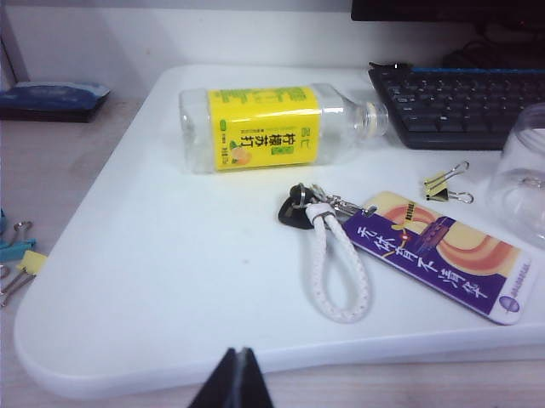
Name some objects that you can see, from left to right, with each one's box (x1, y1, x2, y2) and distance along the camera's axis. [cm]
blue binder clip: [0, 221, 36, 262], 30.8 cm
yellow binder clip: [0, 250, 47, 308], 30.1 cm
clear plastic bottle: [180, 83, 388, 173], 29.0 cm
purple card keychain: [278, 184, 537, 325], 22.7 cm
black keyboard: [369, 67, 545, 150], 38.1 cm
yellow binder clip: [423, 161, 473, 203], 30.3 cm
clear plastic jar: [487, 103, 545, 247], 27.7 cm

